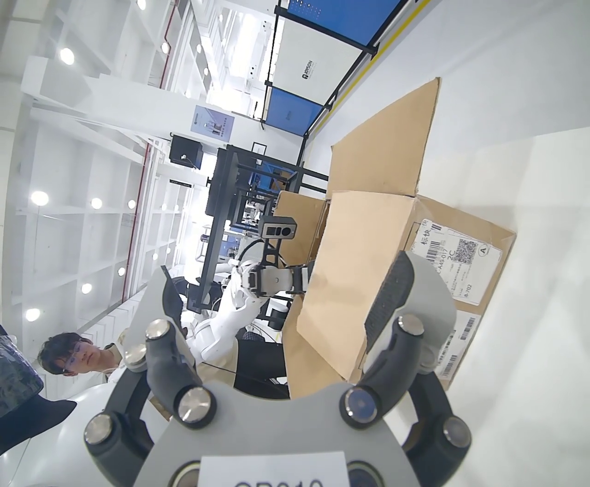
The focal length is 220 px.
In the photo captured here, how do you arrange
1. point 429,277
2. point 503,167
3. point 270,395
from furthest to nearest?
point 270,395, point 503,167, point 429,277

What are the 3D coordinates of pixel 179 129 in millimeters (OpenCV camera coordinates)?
(-1779, -1807, 3466)

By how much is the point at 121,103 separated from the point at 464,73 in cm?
438.1

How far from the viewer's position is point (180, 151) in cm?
359.5

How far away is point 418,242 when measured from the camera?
22.9 cm

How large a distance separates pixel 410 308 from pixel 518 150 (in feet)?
1.174

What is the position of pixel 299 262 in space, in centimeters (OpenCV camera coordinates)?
(2.2, 5.0, 55.1)

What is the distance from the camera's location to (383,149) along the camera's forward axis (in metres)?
0.291

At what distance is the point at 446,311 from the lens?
72mm

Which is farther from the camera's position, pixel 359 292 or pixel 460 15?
pixel 460 15

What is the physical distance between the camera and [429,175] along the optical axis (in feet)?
1.390

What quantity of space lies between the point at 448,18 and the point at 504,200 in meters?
1.964

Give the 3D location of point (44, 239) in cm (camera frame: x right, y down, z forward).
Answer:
(-414.5, -6.9, 350.9)

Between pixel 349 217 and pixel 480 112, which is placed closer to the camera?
pixel 349 217

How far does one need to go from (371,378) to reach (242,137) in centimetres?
398.4

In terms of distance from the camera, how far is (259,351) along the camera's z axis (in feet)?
3.577

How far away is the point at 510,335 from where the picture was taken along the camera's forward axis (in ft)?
0.791

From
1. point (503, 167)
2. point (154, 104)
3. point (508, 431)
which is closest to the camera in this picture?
point (508, 431)

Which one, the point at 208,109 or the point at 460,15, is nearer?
the point at 460,15

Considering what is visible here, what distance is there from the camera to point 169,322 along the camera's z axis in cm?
8.1

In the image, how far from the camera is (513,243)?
10.12 inches

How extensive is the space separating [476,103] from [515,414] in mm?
1405

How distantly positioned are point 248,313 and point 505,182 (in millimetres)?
518
